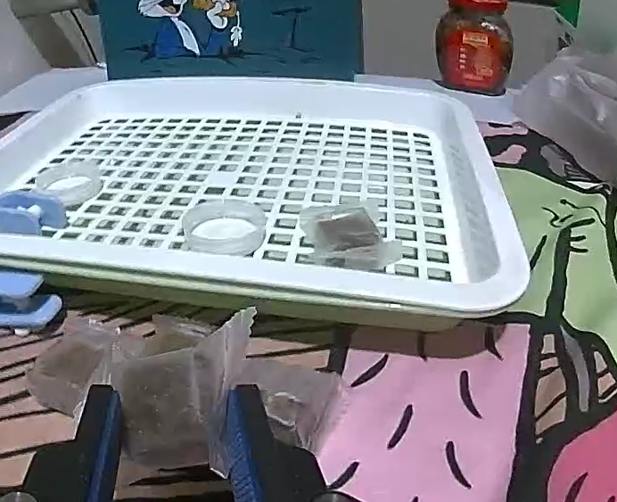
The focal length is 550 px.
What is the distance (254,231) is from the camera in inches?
10.37

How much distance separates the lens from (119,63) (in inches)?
20.66

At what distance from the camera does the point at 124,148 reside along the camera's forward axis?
0.370m

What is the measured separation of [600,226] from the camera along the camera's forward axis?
1.021 feet

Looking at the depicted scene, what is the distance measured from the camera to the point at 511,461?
17.9cm

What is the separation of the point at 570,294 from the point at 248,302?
6.39 inches

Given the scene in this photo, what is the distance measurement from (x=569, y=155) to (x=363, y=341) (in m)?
0.272

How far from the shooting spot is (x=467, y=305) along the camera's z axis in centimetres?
19.8

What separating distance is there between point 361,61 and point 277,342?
1.214ft

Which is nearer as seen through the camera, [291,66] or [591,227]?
[591,227]

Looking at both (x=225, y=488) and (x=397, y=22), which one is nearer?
(x=225, y=488)

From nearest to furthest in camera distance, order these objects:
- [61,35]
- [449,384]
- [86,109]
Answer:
[449,384] < [86,109] < [61,35]

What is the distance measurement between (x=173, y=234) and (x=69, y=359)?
0.333 ft

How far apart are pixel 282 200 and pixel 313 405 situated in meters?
0.150

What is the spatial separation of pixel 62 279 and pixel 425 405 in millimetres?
172

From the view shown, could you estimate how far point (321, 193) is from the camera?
0.315m

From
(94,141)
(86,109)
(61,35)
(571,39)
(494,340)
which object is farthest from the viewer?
(61,35)

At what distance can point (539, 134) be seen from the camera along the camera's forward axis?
423 mm

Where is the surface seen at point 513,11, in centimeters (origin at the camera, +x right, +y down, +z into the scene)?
(64.1, -68.7, 143.6)

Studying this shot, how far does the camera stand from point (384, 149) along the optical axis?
0.371m

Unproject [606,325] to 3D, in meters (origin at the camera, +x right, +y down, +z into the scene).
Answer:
(0.147, 0.034, 0.236)

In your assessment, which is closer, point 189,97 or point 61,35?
point 189,97

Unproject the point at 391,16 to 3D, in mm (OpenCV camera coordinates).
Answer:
(273, -676, 1501)
